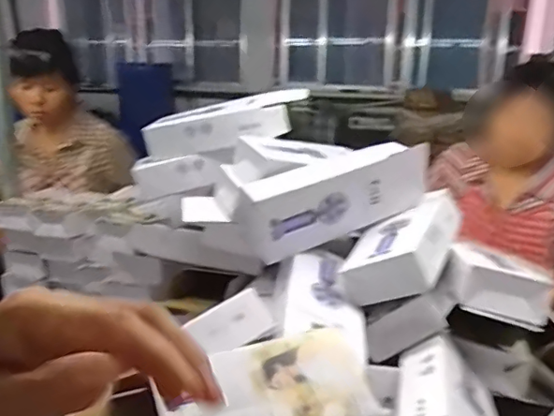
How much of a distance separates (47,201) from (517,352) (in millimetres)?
858

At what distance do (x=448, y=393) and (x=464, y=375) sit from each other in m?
0.083

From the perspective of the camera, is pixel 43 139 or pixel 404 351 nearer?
pixel 404 351

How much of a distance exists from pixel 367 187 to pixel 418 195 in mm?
96

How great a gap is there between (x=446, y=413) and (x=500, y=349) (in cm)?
21.4

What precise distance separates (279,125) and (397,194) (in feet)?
0.648

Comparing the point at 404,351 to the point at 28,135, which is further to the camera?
the point at 28,135

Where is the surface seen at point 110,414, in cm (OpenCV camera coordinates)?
(-14.4, 17.9, 45.7)

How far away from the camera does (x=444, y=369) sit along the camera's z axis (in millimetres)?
567

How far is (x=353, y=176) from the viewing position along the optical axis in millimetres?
676

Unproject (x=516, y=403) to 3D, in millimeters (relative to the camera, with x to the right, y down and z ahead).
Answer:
(288, 235, 642)

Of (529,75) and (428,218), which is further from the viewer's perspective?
(529,75)

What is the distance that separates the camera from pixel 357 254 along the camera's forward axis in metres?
0.677

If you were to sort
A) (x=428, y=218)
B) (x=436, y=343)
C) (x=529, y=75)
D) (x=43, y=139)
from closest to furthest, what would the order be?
1. (x=436, y=343)
2. (x=428, y=218)
3. (x=43, y=139)
4. (x=529, y=75)

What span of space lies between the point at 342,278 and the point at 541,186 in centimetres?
78.8

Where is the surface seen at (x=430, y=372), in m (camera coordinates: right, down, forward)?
(0.164, 0.176, 0.570)

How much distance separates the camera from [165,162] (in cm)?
79.6

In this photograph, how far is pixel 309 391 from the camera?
47.0 cm

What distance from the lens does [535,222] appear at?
1.235 meters

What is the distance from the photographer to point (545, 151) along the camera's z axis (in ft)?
3.981

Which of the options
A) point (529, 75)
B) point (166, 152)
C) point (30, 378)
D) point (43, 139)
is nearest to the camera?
point (30, 378)

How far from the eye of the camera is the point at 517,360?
656 mm

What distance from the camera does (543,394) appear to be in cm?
71.5
